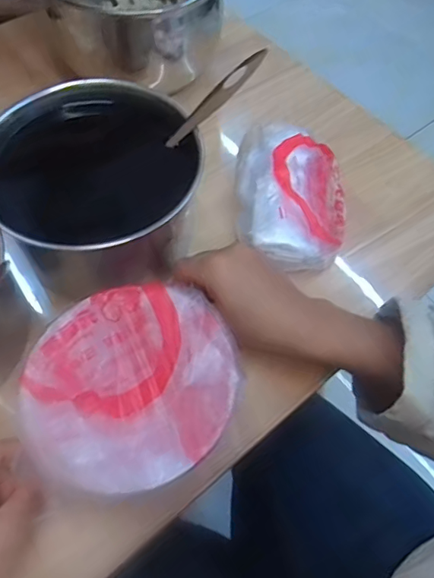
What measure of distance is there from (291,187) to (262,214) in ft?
0.145

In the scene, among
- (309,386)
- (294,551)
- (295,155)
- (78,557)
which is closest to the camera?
(78,557)

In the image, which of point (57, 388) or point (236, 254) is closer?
point (57, 388)

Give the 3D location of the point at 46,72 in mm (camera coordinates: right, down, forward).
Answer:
(-211, -270, 592)

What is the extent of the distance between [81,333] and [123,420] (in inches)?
2.56

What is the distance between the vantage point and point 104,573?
1.187ft

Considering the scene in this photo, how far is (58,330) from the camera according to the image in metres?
0.344

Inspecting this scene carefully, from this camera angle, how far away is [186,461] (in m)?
0.308

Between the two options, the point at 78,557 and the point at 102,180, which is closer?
the point at 78,557

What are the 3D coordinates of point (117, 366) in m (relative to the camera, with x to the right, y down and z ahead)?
(-0.067, 0.050, 0.337)

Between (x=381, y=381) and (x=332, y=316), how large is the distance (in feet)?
0.190

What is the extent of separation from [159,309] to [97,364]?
0.055m

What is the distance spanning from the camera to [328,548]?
0.592 meters

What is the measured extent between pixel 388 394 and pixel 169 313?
0.168 m

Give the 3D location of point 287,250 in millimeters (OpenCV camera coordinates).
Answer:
(62, -36, 437)

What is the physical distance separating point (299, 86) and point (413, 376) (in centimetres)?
38.0

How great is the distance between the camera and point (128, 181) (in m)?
0.447

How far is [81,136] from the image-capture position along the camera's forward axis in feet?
1.364

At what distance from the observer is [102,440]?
306mm

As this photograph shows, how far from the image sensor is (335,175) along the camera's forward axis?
476 millimetres

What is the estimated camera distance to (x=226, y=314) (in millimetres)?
381

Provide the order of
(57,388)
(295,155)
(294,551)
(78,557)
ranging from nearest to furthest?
(57,388) → (78,557) → (295,155) → (294,551)
